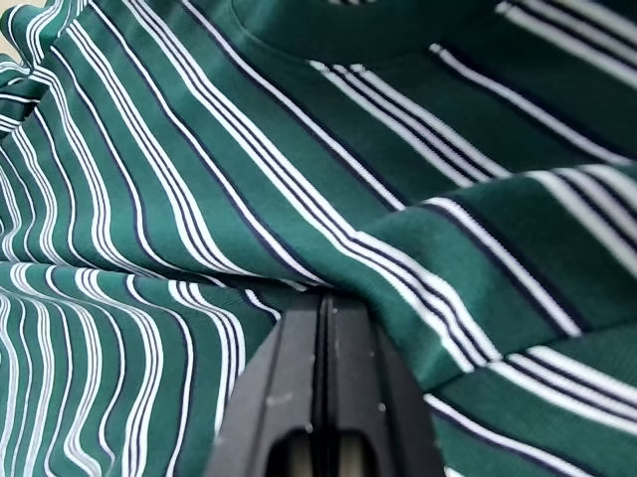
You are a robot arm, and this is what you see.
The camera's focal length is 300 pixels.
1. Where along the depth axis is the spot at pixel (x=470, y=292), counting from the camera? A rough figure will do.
78 mm
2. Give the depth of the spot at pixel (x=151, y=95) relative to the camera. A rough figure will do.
141 mm
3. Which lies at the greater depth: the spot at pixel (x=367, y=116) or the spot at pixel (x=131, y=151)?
the spot at pixel (x=131, y=151)
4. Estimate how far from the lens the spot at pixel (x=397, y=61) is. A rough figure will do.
93 mm
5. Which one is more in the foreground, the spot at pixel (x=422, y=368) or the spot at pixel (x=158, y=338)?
the spot at pixel (x=422, y=368)
